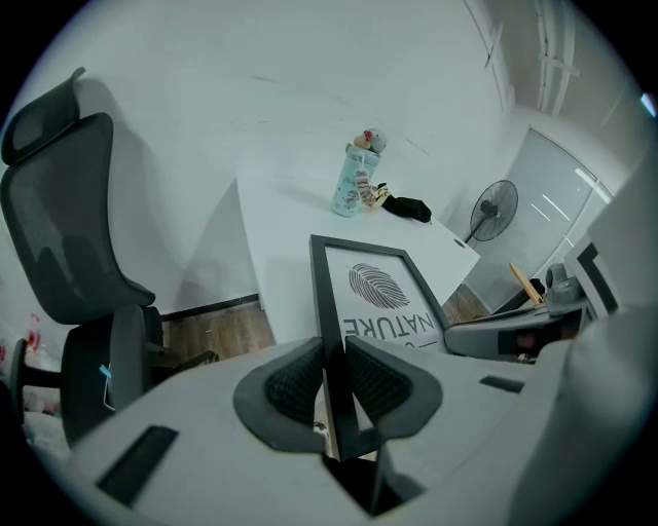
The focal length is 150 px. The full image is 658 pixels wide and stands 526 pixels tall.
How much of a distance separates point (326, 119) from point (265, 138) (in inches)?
8.54

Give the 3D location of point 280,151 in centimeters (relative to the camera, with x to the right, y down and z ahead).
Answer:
(-16.0, -36.4, 44.3)

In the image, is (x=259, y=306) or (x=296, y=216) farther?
(x=259, y=306)

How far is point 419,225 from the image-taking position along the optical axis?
1.844 feet

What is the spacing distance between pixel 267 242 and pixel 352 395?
9.29 inches

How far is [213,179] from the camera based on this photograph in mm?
395

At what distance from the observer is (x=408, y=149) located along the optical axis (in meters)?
0.67

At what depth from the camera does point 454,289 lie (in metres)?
0.31

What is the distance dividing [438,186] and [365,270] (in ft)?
4.51

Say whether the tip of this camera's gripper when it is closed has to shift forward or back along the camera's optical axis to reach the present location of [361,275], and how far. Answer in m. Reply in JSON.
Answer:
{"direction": "forward", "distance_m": 0.051}

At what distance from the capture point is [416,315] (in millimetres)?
149

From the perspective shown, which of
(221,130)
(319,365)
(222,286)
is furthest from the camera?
(222,286)

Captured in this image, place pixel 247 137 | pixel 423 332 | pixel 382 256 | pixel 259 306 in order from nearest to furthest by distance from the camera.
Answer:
pixel 423 332 → pixel 382 256 → pixel 247 137 → pixel 259 306

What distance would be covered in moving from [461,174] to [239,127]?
68.20 inches

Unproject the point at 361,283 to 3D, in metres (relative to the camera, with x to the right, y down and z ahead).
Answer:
(0.034, 0.023, 0.156)

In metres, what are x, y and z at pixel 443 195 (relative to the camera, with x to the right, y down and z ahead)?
(1.066, -0.603, 1.184)

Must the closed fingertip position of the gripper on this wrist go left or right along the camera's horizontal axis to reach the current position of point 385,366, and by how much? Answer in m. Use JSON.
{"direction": "right", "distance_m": 0.021}

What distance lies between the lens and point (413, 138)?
0.63m

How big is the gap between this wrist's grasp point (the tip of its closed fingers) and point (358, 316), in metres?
0.03

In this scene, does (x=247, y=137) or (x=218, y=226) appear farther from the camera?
(x=218, y=226)

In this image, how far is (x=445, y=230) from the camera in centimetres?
65.3

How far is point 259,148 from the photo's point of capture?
1.329 feet

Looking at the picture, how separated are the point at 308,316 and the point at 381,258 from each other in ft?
0.38

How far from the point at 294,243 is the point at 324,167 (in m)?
0.45

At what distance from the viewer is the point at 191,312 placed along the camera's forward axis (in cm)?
70.8

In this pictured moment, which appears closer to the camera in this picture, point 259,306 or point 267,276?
point 267,276

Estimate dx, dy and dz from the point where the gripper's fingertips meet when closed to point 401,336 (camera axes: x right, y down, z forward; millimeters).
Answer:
(63, 20, 23)
